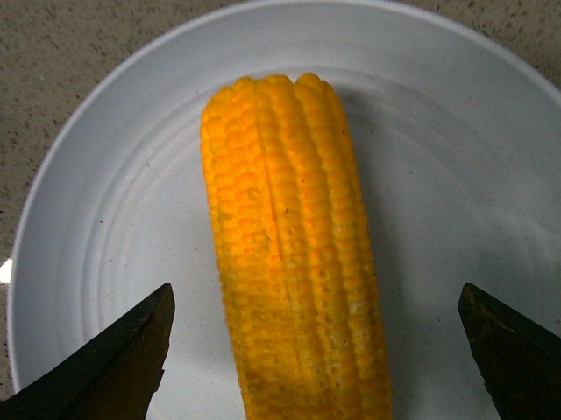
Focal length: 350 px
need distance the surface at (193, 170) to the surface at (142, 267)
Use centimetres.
Approximately 4.8 cm
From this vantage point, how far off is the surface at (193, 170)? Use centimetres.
Approximately 14.8 cm
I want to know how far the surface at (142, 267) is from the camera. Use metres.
Approximately 0.152 m
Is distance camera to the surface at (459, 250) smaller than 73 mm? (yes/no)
No
